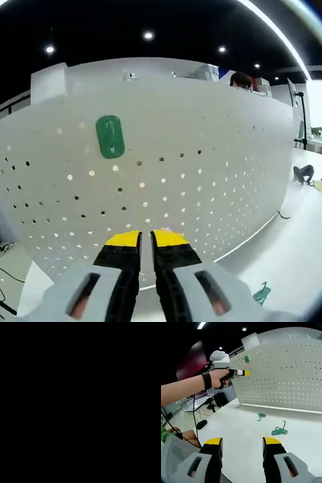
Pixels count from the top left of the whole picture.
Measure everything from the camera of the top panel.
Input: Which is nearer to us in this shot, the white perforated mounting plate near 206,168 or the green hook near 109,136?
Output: The green hook
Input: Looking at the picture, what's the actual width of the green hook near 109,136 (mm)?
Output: 27 mm
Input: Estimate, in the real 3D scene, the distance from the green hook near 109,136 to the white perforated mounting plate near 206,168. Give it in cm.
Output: 13.1 cm
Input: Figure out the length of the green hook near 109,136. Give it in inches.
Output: 1.8 in
